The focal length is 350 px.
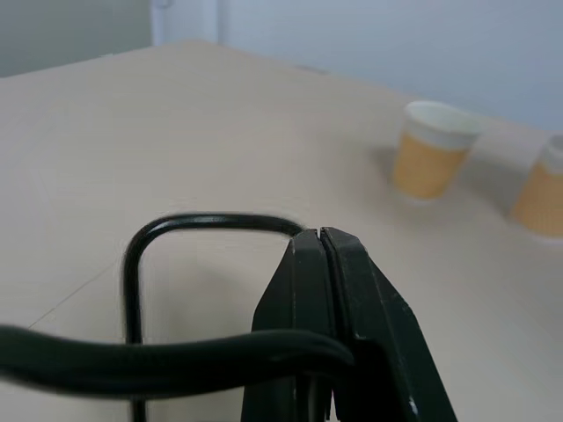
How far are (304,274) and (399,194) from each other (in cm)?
31.4

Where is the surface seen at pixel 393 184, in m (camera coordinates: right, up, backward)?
(0.121, 0.030, -0.373)

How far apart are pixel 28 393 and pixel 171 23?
90.0cm

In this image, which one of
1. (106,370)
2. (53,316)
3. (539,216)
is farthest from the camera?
(539,216)

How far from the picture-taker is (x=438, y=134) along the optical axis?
31.8 centimetres

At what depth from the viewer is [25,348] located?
0.062m

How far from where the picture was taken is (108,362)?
2.40 inches

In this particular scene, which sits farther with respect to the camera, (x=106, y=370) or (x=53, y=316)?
(x=53, y=316)

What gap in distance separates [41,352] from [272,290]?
0.044 metres

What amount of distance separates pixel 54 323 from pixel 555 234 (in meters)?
0.426

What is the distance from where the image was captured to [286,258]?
80 millimetres

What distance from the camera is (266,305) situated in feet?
0.237

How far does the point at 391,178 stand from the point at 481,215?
0.096 meters

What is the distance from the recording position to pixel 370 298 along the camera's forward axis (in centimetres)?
6.6

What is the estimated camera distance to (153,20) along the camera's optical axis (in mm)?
859

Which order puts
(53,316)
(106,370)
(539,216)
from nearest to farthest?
(106,370) → (53,316) → (539,216)

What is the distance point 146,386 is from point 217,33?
91.0cm

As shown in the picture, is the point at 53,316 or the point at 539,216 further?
the point at 539,216

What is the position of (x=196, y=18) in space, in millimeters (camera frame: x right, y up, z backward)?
(-206, 472, -837)

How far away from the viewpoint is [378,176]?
38.2cm

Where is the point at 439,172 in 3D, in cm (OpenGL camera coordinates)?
(15.6, 3.9, -34.2)

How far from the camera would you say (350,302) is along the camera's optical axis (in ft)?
0.214
